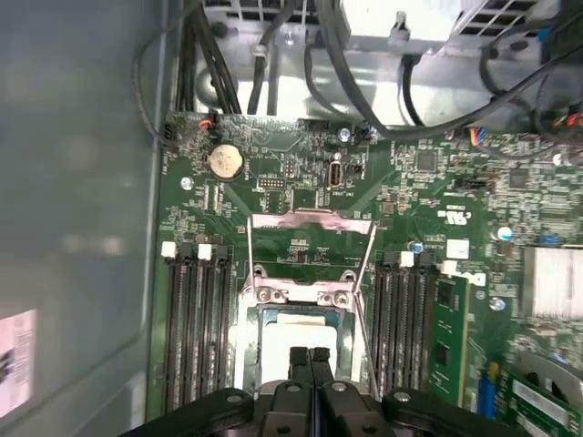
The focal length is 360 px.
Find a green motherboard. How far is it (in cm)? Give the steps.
Position in the image: (456, 214)
Edge pixels: (156, 266), (524, 266)
Span in pixels = 524 − 156 = 368 px
True span ≈ 22.6 cm
Depth = focal length × true span / span in pixels = 360 × 22.6 / 368 = 22.1 cm
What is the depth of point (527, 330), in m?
0.22
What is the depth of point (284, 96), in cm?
23.7
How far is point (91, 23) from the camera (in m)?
0.14
